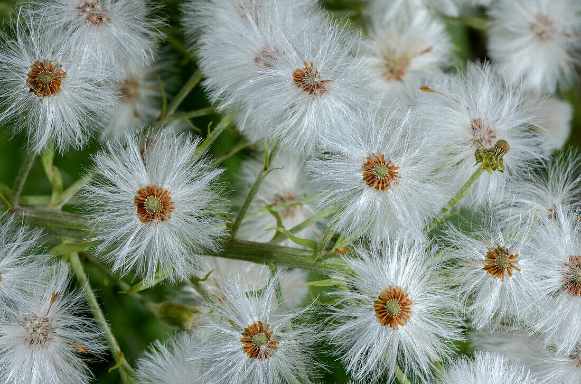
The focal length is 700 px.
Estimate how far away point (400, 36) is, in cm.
10.9
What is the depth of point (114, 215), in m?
0.080
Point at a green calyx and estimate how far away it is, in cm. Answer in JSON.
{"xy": [493, 157], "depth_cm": 7.9}
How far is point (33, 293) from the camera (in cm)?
8.3
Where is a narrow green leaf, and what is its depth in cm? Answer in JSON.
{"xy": [297, 239], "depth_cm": 7.9}
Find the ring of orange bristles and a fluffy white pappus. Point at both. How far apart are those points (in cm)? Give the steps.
Ring of orange bristles: at (393, 307), depth ≈ 7.8 cm
Fluffy white pappus: at (155, 205), depth ≈ 7.9 cm
Difference in the image plane ≈ 2.9 cm
Depth difference = 7.9 - 7.8 = 0.1 cm
Total distance = √(difference in the image plane² + depth difference²) = √(2.9² + 0.1²) = 2.9 cm
